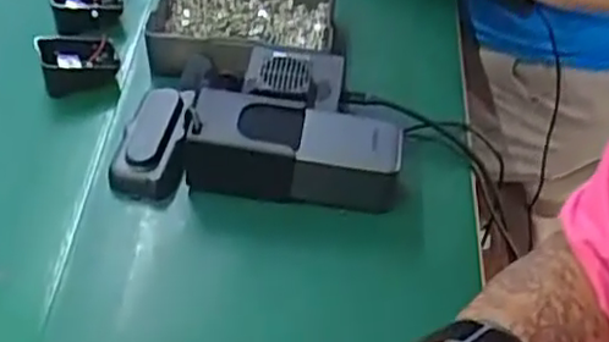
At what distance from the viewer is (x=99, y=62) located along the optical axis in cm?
69.8

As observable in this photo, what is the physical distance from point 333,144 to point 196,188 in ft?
0.382

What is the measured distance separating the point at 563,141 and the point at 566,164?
0.064 m

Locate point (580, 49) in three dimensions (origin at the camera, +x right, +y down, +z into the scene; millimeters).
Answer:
(296, -131, 866)

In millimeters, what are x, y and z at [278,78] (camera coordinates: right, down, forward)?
(-21, -73, 622)

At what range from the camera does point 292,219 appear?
601 millimetres

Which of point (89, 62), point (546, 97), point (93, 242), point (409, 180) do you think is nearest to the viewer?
point (93, 242)

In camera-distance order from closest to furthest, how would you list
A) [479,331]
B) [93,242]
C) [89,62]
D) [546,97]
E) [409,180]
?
[479,331], [93,242], [409,180], [89,62], [546,97]

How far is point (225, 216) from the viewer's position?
1.962 feet

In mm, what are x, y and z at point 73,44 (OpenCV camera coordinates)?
(-208, -114, 705)

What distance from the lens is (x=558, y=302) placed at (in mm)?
409

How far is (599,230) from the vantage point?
42.7 centimetres

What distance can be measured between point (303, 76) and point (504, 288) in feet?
0.899

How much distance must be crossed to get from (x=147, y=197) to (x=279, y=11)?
9.80 inches

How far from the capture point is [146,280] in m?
0.567

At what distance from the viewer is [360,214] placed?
606 millimetres

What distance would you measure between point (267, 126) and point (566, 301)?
10.19 inches

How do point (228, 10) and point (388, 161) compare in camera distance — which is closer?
point (388, 161)

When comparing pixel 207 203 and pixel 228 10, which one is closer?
pixel 207 203

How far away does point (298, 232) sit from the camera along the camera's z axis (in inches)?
23.53

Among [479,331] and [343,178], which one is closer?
[479,331]

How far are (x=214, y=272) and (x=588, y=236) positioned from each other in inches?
10.58

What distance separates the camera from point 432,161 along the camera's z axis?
636mm
